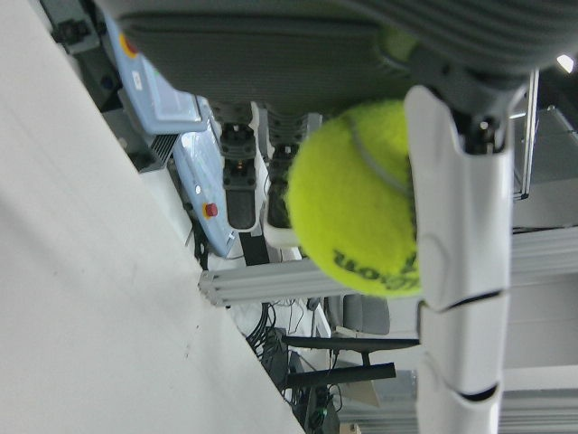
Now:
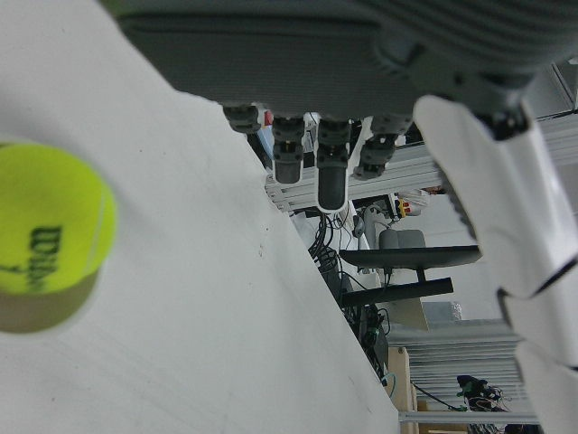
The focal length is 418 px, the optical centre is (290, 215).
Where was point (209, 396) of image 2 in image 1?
out of view
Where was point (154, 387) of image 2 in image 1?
out of view
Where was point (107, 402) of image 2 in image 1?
out of view
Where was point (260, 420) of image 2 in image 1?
out of view
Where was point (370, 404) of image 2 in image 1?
out of view
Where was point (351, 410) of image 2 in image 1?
out of view
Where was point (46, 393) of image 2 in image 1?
out of view
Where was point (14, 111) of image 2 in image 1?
out of view
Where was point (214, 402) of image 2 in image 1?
out of view
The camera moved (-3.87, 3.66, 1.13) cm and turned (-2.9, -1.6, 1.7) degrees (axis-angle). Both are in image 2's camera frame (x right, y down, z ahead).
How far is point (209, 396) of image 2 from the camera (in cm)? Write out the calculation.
Match in image 1: out of view, so can't triangulate
Estimated depth ≈ 47.8 cm
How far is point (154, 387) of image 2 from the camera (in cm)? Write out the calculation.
Match in image 1: out of view, so can't triangulate
Estimated depth ≈ 39.9 cm
